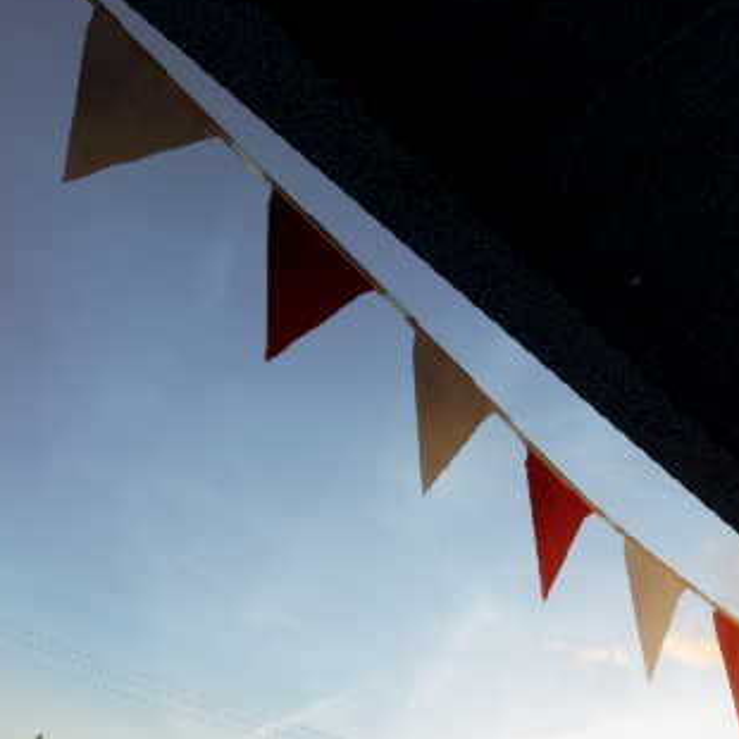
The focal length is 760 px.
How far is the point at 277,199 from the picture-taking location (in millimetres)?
1781

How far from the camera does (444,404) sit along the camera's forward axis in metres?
1.98

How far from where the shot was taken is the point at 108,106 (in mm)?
1520

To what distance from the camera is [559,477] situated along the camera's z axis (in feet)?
7.49

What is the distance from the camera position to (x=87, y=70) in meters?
1.52

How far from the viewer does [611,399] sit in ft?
9.88

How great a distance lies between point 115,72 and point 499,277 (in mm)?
1425

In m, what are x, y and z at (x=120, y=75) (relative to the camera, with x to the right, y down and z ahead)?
(-0.52, -0.58, 1.58)

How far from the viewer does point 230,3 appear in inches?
80.0

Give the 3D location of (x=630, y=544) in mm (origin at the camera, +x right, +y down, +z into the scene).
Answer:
(777, 559, 2452)

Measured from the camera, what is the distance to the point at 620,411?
306 centimetres

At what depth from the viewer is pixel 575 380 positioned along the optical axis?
2954 millimetres

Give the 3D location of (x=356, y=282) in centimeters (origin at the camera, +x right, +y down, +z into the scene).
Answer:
(-5, -19, 188)

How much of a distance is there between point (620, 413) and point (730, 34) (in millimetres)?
1277
